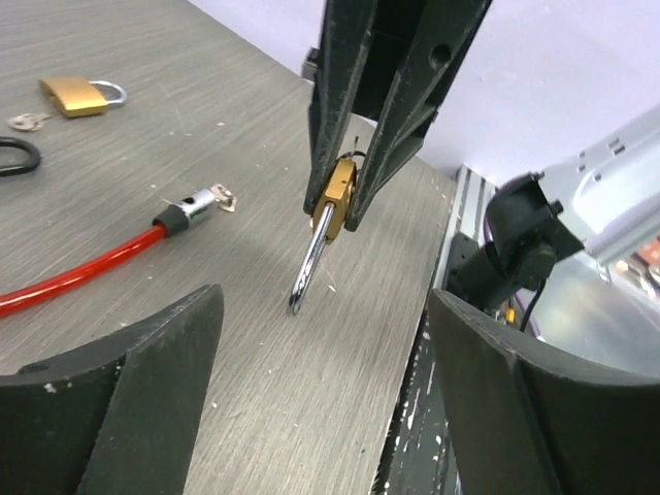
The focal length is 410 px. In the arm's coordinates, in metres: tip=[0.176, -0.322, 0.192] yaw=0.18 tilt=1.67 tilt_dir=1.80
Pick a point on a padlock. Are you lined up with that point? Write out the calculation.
Padlock: pixel (76, 97)
Going straight down, the gripper lands at: (215, 450)
Gap right in the image ≈ -0.200 m
Gap up in the image ≈ 0.278 m
Image right, in the arm's axes = (cos(yaw), sin(yaw)) = (cos(0.18), sin(0.18)) = (0.984, 0.179)
Image up, in the arm's axes = (-sin(yaw), cos(yaw)) = (-0.179, 0.984)
Move = gap right · image right + gap up · image up = -0.200 · (0.984, 0.179) + 0.278 · (-0.179, 0.984) = (-0.247, 0.238) m
Goal = tip + move = (0.176, -0.322) + (-0.247, 0.238) = (-0.071, -0.084) m
Distance to move = √((-0.247)² + 0.238²) = 0.343 m
Lined up (within 0.02 m)? 0.343 ≥ 0.02, so no
